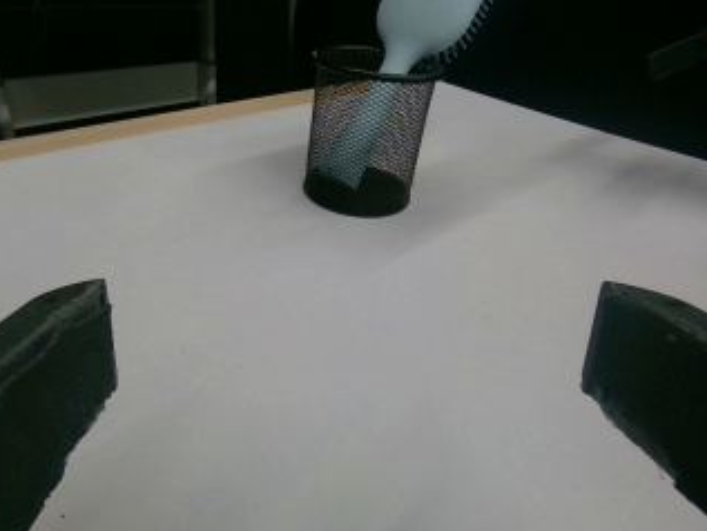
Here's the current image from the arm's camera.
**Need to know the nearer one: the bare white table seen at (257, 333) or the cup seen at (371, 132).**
the bare white table

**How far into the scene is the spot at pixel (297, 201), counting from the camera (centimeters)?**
~35.8 cm

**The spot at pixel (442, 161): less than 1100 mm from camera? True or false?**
true

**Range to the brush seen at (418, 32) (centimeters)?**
~32.7 cm

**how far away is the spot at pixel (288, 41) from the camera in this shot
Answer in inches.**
~80.3 in

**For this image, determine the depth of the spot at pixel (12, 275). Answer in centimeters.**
~24.1 cm

